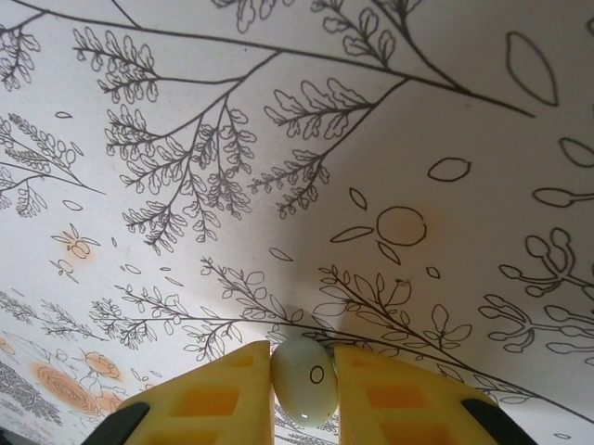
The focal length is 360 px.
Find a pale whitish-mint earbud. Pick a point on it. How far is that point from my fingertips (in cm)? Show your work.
Where the fingertips would meet: at (304, 360), depth ≈ 9.3 cm
Pale whitish-mint earbud: at (303, 380), depth ≈ 8.3 cm
Forward = object depth - fingertip depth = 8.3 - 9.3 = -1.0 cm
Right of the fingertips ≈ 0.0 cm
Down from the fingertips ≈ 0.1 cm
Total distance = sqrt(forward^2 + right^2 + down^2) = sqrt((-1.0)^2 + 0.0^2 + 0.1^2) = 1.0 cm
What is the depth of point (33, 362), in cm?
18.0
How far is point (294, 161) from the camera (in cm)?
6.7
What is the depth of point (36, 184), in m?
0.099
